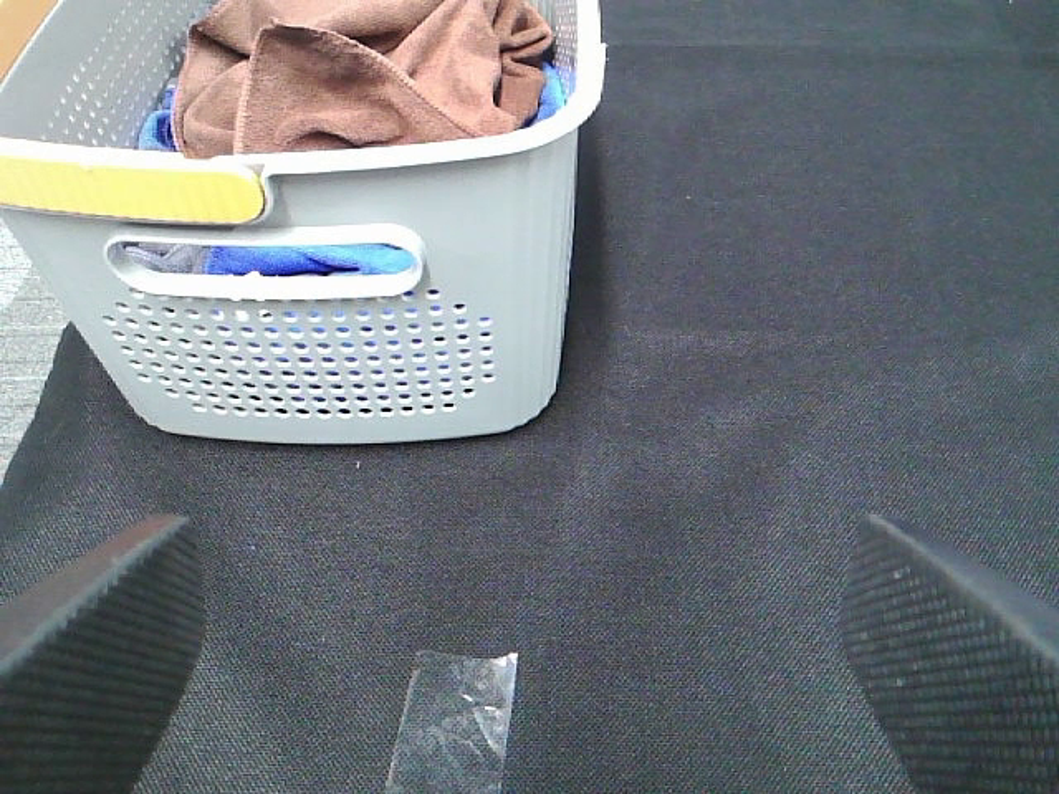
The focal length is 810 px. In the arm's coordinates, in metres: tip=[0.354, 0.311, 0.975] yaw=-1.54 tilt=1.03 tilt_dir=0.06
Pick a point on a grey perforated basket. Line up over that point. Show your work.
Grey perforated basket: pixel (333, 346)
Spot straight below the gripper: below the picture
Gap right in the picture ≈ -0.089 m
Gap up in the picture ≈ 0.177 m
Picture right, in the arm's axes = (cos(yaw), sin(yaw)) = (cos(-1.54), sin(-1.54)) = (0.031, -1.000)
Picture up, in the arm's axes = (-sin(yaw), cos(yaw)) = (1.000, 0.031)
Move = gap right × picture right + gap up × picture up = -0.089 × (0.031, -1.000) + 0.177 × (1.000, 0.031) = (0.174, 0.094) m
New position = tip + move = (0.354, 0.311) + (0.174, 0.094) = (0.528, 0.405) m
Distance to move = √(0.174² + 0.094²) = 0.198 m
Lined up already (within 0.02 m)? 0.198 ≥ 0.02, so no
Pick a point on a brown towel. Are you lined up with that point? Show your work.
Brown towel: pixel (356, 71)
Spot straight below the gripper: below the picture
Gap right in the picture ≈ -0.096 m
Gap up in the picture ≈ 0.352 m
Picture right, in the arm's axes = (cos(yaw), sin(yaw)) = (cos(-1.54), sin(-1.54)) = (0.031, -1.000)
Picture up, in the arm's axes = (-sin(yaw), cos(yaw)) = (1.000, 0.031)
Move = gap right × picture right + gap up × picture up = -0.096 × (0.031, -1.000) + 0.352 × (1.000, 0.031) = (0.349, 0.107) m
New position = tip + move = (0.354, 0.311) + (0.349, 0.107) = (0.703, 0.418) m
Distance to move = √(0.349² + 0.107²) = 0.365 m
Lined up (within 0.02 m)? 0.365 ≥ 0.02, so no
